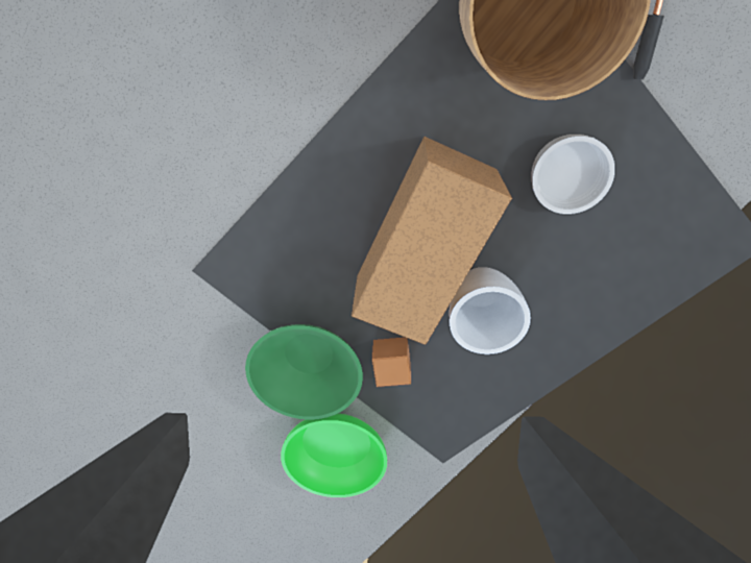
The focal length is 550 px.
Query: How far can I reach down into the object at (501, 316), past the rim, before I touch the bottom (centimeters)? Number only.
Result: 4.8
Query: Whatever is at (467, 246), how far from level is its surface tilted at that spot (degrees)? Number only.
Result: 0
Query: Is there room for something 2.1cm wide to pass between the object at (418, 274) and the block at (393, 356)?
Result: Yes.
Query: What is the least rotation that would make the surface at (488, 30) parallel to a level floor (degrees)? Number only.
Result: 0
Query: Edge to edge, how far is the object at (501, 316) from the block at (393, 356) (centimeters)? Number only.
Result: 4.8
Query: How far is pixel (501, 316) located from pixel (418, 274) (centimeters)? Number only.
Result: 10.3
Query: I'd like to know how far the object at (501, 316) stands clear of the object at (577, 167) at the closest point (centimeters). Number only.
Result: 5.9
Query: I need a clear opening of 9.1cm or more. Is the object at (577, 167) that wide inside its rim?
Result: No.
